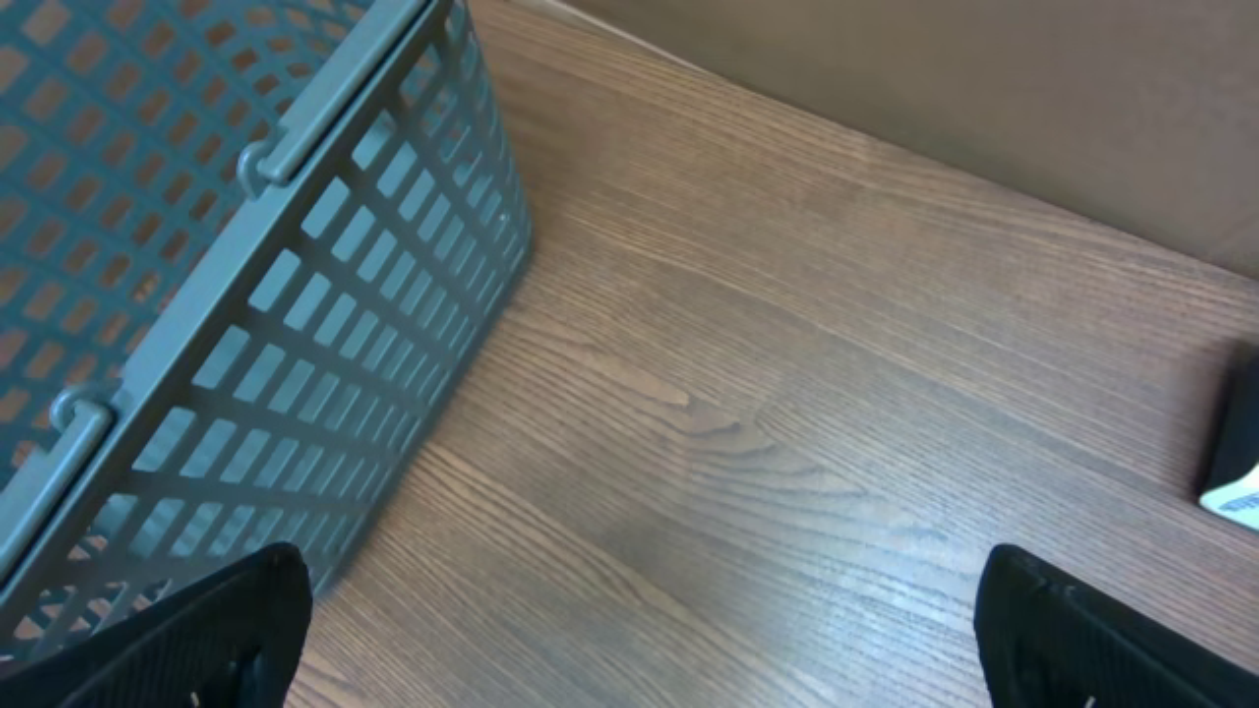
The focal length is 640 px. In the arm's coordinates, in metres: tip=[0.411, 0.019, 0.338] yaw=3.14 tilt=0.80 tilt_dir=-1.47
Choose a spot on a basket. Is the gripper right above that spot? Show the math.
Basket: pixel (264, 215)
Where the gripper would land: (684, 582)
Gap right in the picture ≈ -0.138 m
Gap up in the picture ≈ 0.121 m
Picture right, in the arm's axes = (cos(yaw), sin(yaw)) = (cos(3.14), sin(3.14)) = (-1.000, 0.002)
Picture up, in the arm's axes = (-sin(yaw), cos(yaw)) = (-0.002, -1.000)
Move = gap right * picture right + gap up * picture up = -0.138 * (-1.000, 0.002) + 0.121 * (-0.002, -1.000) = (0.138, -0.121) m
New position = tip + move = (0.411, 0.019) + (0.138, -0.121) = (0.549, -0.102) m
Length of the move = sqrt(0.138^2 + (-0.121)^2) = 0.184 m
Lined up (within 0.02 m)? 0.184 >= 0.02, so no
